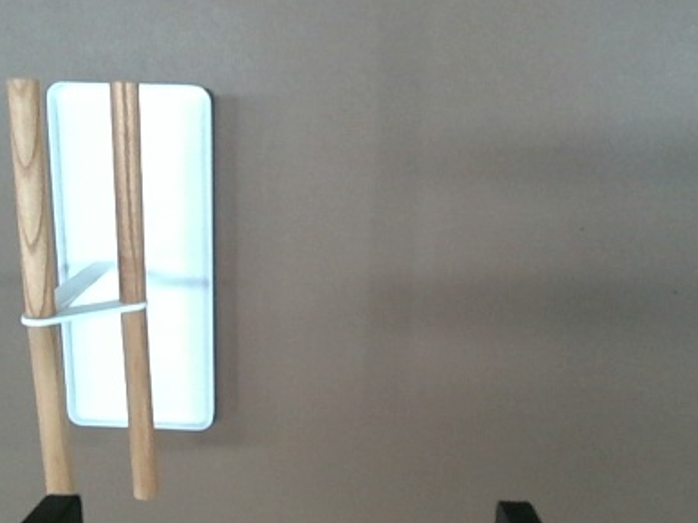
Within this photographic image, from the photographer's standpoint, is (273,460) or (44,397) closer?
(44,397)

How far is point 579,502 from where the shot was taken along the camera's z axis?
0.522m

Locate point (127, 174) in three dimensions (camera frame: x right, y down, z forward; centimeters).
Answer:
(-11.6, -4.6, 36.4)

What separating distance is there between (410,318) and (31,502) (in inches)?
12.61

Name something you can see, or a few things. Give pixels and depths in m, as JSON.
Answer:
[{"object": "rack", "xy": [130, 258], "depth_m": 0.375}]

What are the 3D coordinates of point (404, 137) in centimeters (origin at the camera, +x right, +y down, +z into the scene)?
(3.6, -8.1, 46.3)

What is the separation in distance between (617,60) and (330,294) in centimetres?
24.2

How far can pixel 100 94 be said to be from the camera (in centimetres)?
45.1

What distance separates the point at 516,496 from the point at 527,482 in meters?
0.014

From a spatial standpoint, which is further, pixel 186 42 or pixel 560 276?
pixel 560 276

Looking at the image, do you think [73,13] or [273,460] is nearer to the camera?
[73,13]

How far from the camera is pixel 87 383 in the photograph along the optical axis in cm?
49.4

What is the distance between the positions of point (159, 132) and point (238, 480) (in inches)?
10.20

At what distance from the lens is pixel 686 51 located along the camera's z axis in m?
0.452

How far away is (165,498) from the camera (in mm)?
521

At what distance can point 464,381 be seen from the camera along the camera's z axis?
19.72 inches

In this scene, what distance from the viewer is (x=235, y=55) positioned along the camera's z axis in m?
0.451

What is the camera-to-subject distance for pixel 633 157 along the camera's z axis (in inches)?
18.37
